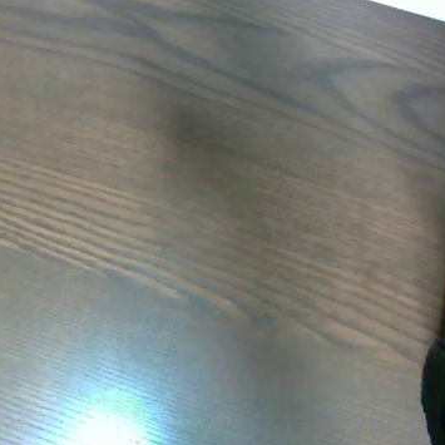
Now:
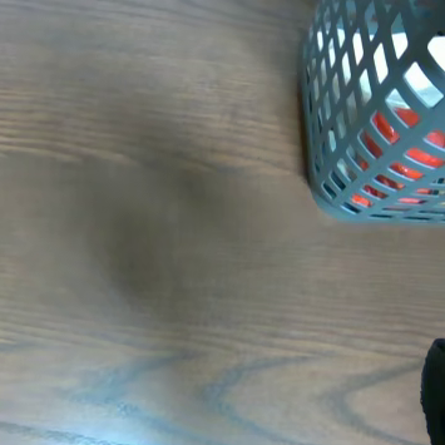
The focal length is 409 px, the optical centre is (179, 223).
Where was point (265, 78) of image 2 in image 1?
[417, 233]
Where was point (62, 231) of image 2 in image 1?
[150, 381]
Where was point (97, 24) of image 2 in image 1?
[233, 118]
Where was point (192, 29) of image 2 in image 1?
[345, 146]
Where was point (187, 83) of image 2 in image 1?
[323, 222]
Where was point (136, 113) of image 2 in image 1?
[256, 251]
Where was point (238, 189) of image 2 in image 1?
[351, 374]
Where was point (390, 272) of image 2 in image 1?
out of view
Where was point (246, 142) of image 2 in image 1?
[374, 314]
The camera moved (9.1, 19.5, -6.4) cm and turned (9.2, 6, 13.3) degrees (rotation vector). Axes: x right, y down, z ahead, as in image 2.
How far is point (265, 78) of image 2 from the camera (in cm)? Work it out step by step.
Same point in image 1: (417, 233)
Lens distortion: small
Corrected for the turn = (417, 233) rotated by (-9.2, -6, -13.3) degrees = (368, 249)
Shift in y = 249 - 78 = 171 px
Pixels from centre = 249 - 223 = 26 px
Depth = (focal length × move down - pixels from centre × move ahead) / shift = (409 × 19.5 - 26 × (-6.4)) / 171 = (7975.5 - (-166.4)) / 171 = 8141.9 / 171 = 47.6 cm
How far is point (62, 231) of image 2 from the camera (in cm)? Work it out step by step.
Same point in image 1: (150, 381)
Lens distortion: small
Corrected for the turn = (150, 381) rotated by (-9.2, -6, -13.3) degrees = (151, 471)
Shift in y = 471 - 231 = 240 px
Pixels from centre = 471 - 223 = 248 px
Depth = (focal length × move down - pixels from centre × move ahead) / shift = (409 × 19.5 - 248 × (-6.4)) / 240 = (7975.5 - (-1587.2)) / 240 = 9562.7 / 240 = 39.8 cm
